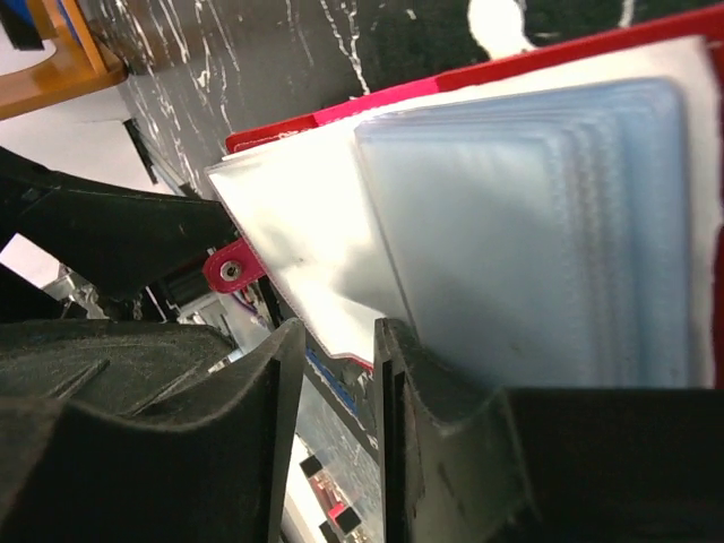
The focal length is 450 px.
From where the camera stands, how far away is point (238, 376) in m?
0.095

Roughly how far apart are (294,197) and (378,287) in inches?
1.40

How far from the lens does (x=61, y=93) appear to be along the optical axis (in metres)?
0.375

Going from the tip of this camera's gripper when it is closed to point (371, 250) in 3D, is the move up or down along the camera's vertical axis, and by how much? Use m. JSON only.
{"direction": "up", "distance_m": 0.023}

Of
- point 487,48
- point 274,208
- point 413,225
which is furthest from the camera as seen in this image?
point 274,208

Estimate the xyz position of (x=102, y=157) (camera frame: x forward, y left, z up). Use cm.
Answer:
(60.2, 35.6, 16.1)

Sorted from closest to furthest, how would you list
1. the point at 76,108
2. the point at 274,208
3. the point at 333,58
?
the point at 333,58 < the point at 274,208 < the point at 76,108

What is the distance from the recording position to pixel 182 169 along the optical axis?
416 millimetres

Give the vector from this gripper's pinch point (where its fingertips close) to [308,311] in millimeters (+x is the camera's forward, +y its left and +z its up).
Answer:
(15, 12, 4)

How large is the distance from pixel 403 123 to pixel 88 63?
0.439m

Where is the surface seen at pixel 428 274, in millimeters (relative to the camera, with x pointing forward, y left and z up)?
(101, -15, 0)

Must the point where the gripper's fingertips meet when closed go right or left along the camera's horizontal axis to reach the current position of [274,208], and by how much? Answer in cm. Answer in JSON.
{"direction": "left", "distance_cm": 1.9}

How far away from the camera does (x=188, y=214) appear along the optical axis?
0.639 feet

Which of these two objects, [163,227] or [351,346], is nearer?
[351,346]

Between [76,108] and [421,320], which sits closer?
[421,320]

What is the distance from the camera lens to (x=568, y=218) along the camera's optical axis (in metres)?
0.065

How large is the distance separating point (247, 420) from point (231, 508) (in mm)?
12

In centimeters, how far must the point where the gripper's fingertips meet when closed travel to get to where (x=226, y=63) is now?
12.1

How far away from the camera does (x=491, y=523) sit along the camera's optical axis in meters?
0.036

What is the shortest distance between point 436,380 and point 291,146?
0.229ft

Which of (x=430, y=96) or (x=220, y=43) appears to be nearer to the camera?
(x=430, y=96)

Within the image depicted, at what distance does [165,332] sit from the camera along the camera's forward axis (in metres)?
0.130

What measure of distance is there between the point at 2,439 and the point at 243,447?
3.3cm

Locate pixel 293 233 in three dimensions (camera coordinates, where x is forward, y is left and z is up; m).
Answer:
(0.140, 0.022, 0.013)

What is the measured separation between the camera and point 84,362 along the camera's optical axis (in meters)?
0.126

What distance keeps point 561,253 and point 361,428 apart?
0.259 meters

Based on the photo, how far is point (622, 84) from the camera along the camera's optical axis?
0.189ft
